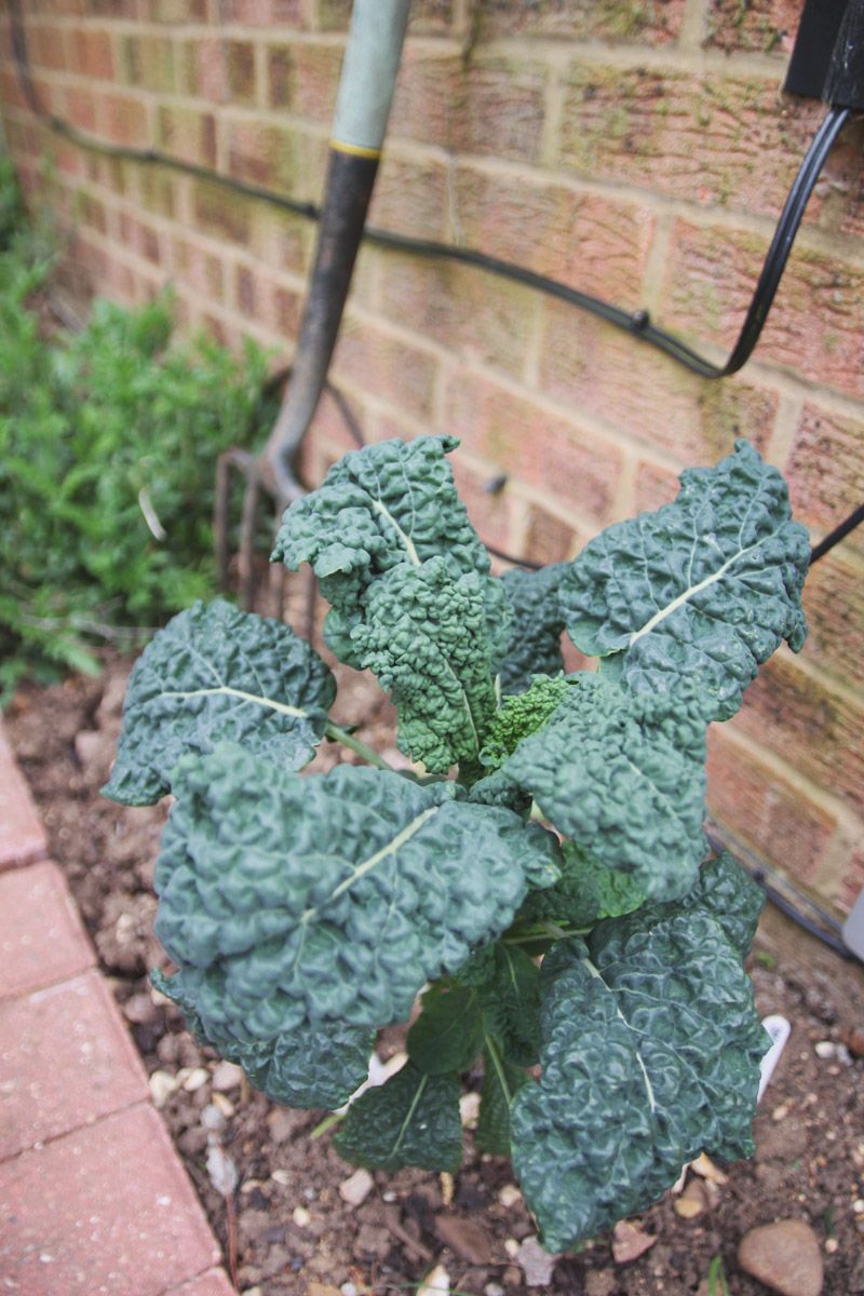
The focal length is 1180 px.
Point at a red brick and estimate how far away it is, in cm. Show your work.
Position in the image: (686, 135)
Endpoints: (564, 115), (805, 150)
Apparent size = sqrt((805 - 564)^2 + (150 - 115)^2) = 244 px
True size: about 15.1 cm
Distance from the camera = focal length * true size / apparent size = 1180 * 15.1 / 244 = 73.0 cm
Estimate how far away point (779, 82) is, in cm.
67.4
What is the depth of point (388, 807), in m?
0.521
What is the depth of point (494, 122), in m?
0.865
